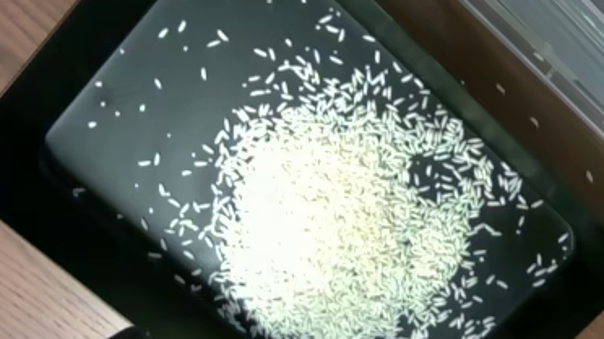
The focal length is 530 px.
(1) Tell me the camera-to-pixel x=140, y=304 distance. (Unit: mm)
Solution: 287
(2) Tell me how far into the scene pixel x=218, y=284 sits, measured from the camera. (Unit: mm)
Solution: 297
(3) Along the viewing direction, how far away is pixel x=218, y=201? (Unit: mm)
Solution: 287
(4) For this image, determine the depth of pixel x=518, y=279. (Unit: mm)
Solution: 276
